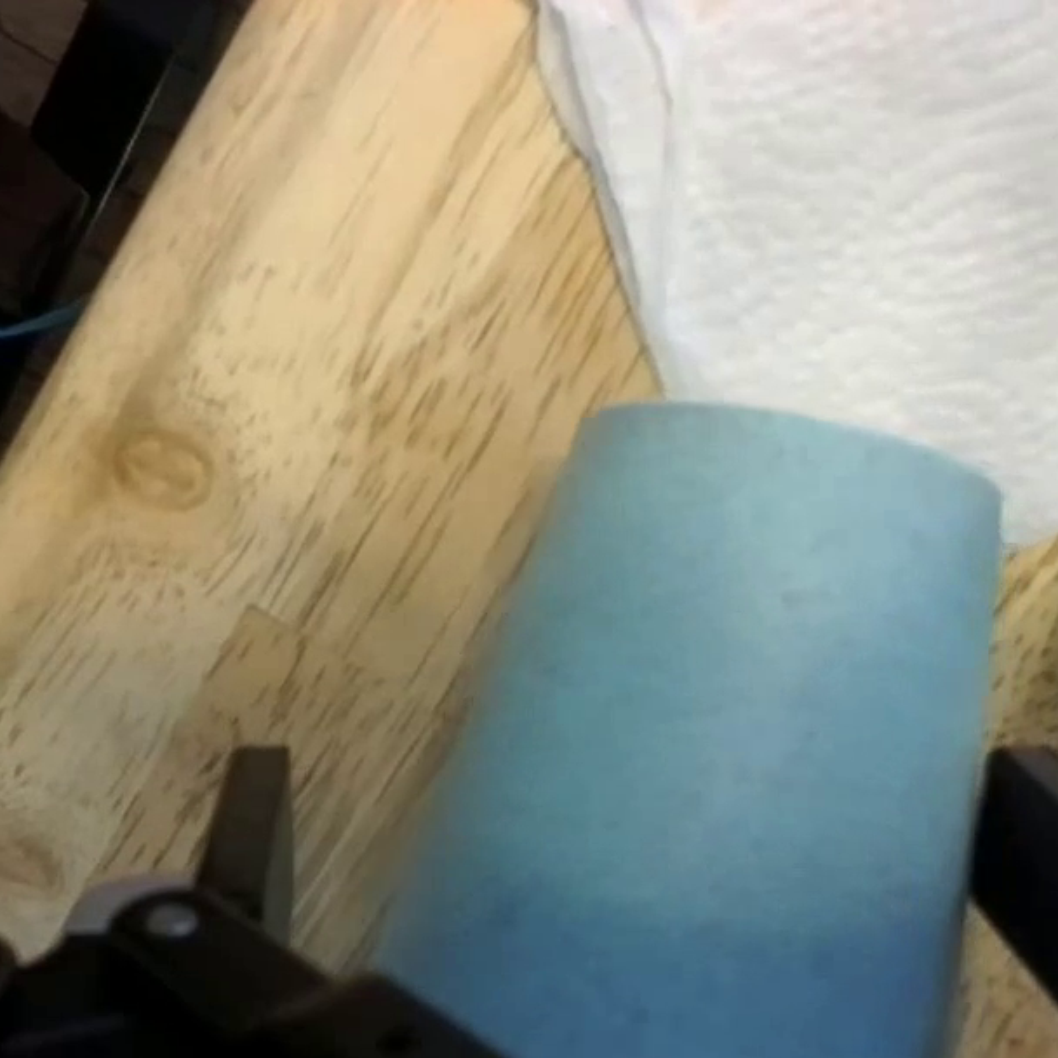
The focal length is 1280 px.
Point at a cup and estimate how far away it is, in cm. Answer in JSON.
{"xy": [754, 677], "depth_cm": 14.6}
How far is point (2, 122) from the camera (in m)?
0.704
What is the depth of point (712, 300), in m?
0.194
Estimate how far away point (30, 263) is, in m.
0.822
